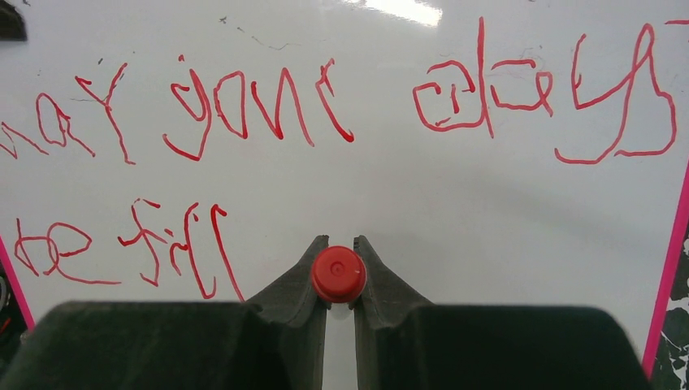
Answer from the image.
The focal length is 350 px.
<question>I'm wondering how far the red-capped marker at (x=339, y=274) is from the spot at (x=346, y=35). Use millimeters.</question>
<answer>~127 mm</answer>
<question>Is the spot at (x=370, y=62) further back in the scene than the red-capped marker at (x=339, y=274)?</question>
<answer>Yes.</answer>
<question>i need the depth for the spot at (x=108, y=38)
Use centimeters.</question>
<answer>It's about 18.7 cm away.</answer>
